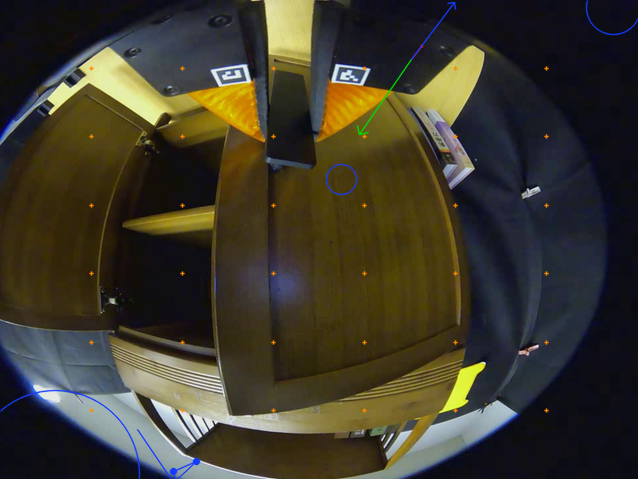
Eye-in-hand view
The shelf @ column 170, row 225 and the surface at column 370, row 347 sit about 37 cm from each other.
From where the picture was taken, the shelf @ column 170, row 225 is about 31 cm away.
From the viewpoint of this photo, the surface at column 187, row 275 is 48 cm away.
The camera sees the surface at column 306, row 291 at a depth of 13 cm.
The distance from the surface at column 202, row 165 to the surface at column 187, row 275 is 38 cm.
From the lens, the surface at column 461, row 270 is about 20 cm away.
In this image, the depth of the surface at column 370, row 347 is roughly 14 cm.
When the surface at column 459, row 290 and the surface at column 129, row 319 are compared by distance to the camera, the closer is the surface at column 459, row 290.
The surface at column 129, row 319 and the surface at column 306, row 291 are 38 cm apart.
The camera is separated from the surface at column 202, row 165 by 54 cm.
